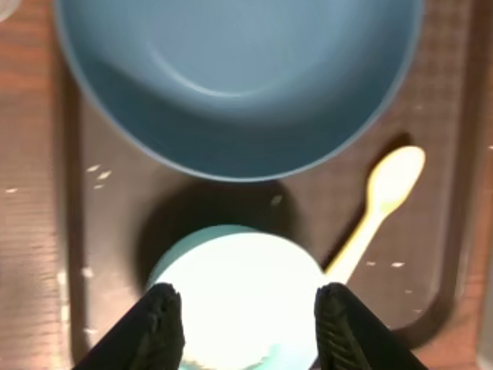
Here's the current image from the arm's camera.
Input: If the gripper moves 7.8 cm in the direction it points, is it still short of the brown serving tray located at 131,212, or not?
A. Yes
B. No
Output: A
Input: how far from the pale yellow spoon located at 395,173 are the gripper tips right now
A. 14.1 cm
B. 26.7 cm
Output: B
Input: Determine the left-right offset of the brown serving tray located at 131,212 from the fingertips.
A. right: 7.0 cm
B. left: 7.0 cm
Output: B
